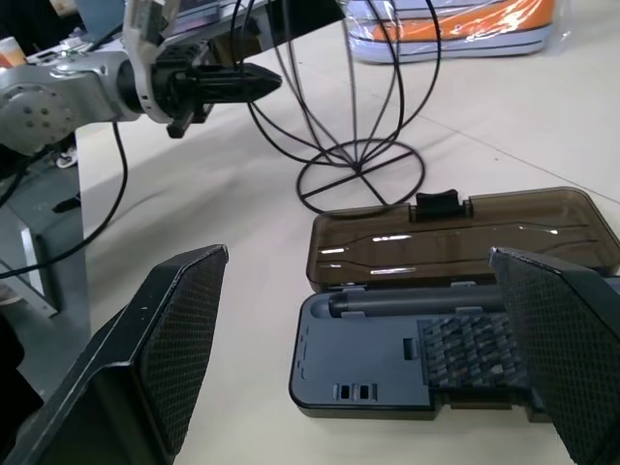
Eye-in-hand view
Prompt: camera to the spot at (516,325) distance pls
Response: approximately 90 millimeters

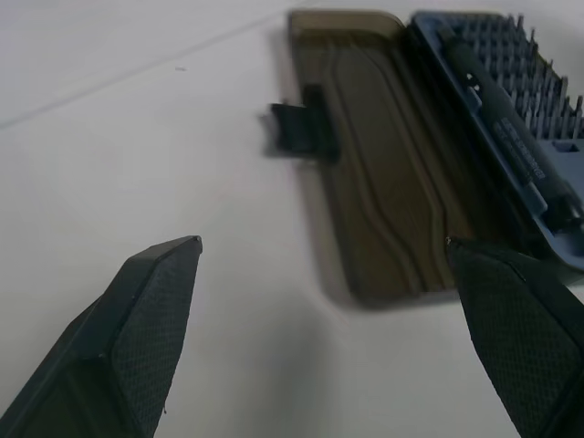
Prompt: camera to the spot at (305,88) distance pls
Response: approximately 208 millimeters

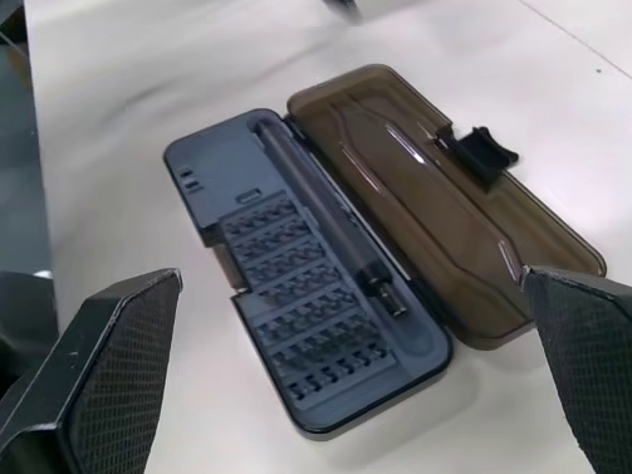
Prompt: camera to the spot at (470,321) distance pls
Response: approximately 234 millimeters

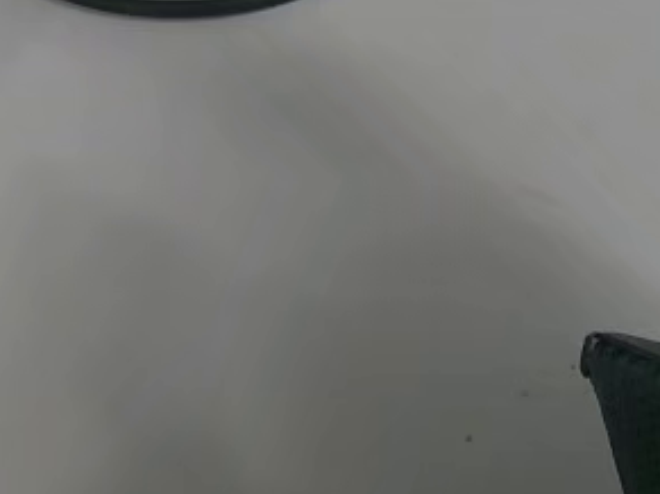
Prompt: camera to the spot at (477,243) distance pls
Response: approximately 183 millimeters

